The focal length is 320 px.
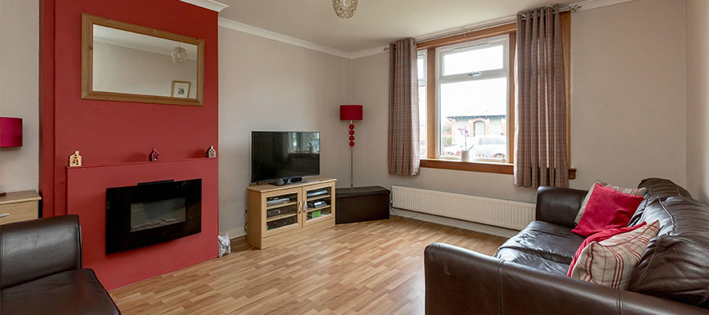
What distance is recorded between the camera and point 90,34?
8.36 ft

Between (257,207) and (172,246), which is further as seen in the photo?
(257,207)

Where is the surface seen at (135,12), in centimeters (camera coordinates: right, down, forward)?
(-191, -127, 278)

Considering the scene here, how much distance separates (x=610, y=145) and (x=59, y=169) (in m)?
4.97

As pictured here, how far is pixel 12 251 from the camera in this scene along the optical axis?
1717mm

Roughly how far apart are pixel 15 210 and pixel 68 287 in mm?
1121

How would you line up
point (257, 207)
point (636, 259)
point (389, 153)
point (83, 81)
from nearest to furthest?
point (636, 259), point (83, 81), point (257, 207), point (389, 153)

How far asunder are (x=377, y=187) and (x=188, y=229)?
2797 millimetres

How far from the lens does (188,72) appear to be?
313cm

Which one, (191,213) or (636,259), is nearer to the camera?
(636,259)

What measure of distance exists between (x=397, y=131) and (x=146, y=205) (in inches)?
129

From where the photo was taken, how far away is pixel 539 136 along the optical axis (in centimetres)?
357

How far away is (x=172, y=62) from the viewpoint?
119 inches

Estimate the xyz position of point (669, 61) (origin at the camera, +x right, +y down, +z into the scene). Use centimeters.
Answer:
(291, -89, 295)

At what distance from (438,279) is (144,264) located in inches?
103

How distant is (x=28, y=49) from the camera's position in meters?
2.53

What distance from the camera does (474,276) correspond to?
135 cm

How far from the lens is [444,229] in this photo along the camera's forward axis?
14.1 feet

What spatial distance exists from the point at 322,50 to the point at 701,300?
481 cm

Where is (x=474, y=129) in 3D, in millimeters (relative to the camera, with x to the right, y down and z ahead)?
(1620, -377, 4297)

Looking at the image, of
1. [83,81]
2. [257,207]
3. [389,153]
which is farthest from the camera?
[389,153]

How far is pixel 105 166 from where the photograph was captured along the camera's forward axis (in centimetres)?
257

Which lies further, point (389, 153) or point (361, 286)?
point (389, 153)
